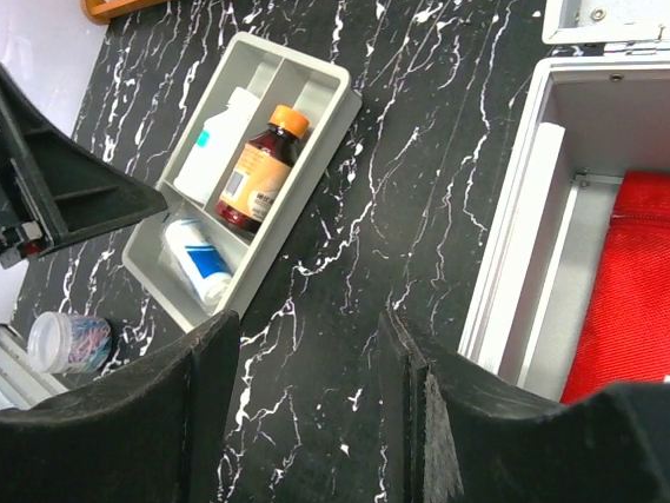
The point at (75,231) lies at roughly 262 mm from the camera.
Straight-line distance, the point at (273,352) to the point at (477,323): 222 mm.
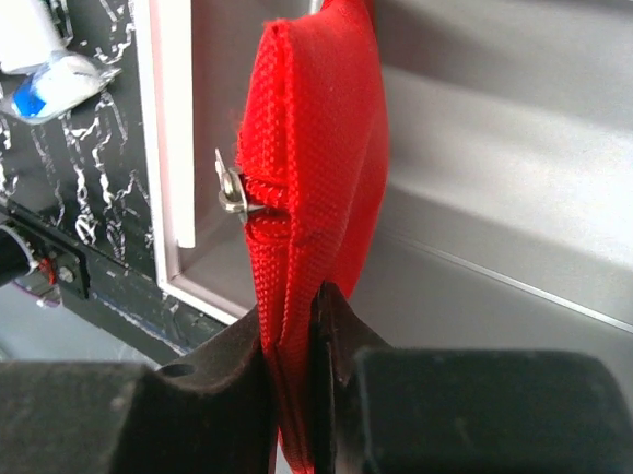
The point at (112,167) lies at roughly 378 mm from the camera.
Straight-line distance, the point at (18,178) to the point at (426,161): 441 mm.
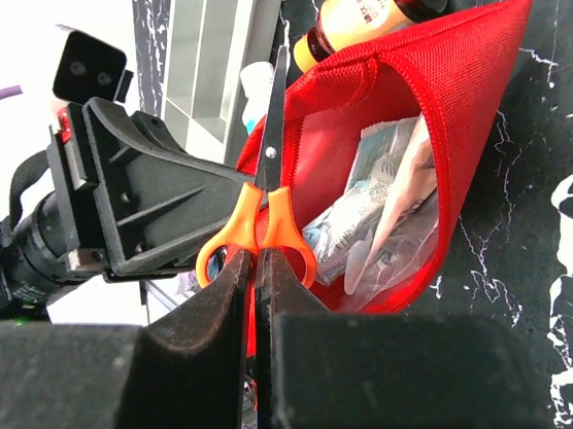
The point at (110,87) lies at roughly 263 mm from the camera.
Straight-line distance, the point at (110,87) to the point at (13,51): 377 mm.
